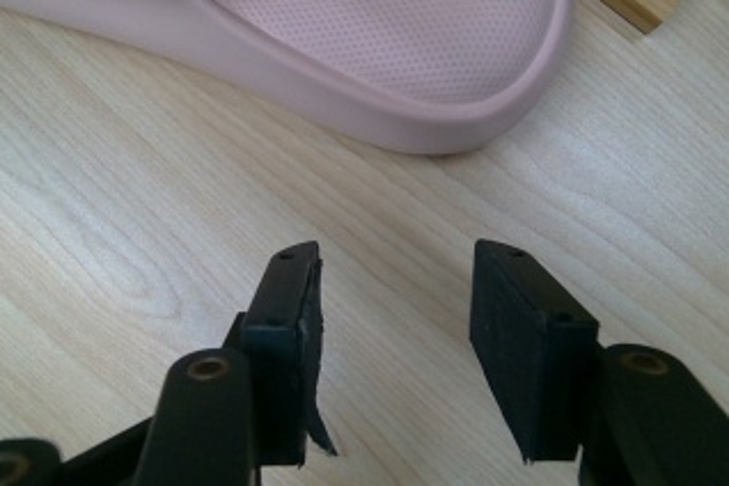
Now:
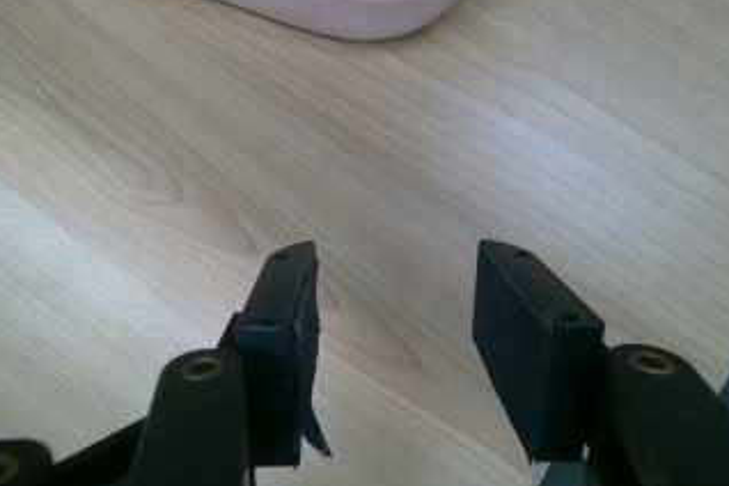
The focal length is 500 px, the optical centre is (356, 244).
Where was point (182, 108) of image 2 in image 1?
[188, 208]
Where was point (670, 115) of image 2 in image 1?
out of view
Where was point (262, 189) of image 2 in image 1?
hidden
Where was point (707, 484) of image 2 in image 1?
on the gripper
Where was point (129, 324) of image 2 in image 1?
hidden
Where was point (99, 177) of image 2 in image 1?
[90, 280]
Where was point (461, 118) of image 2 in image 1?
hidden
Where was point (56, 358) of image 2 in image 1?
hidden
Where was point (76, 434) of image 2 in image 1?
out of view
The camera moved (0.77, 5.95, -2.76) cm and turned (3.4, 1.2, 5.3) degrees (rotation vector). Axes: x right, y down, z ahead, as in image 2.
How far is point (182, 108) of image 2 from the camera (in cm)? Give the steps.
In image 1: (188, 208)
Lens distortion: small
Without the rotation = (188, 208) rotated by (-3.4, -1.2, -5.3) degrees = (175, 254)
Disparity in y = 254 - 108 = 146 px
Pixels from centre = 254 - 244 = 10 px
Depth = (focal length * move down - pixels from centre * move ahead) / disparity = (500 * 5.95 - 10 * (-2.76)) / 146 = (2975 - (-27.6)) / 146 = 3002.6 / 146 = 20.6 cm
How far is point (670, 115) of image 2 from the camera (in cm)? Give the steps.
In image 1: out of view, so can't triangulate
Depth by eye ≈ 20.4 cm
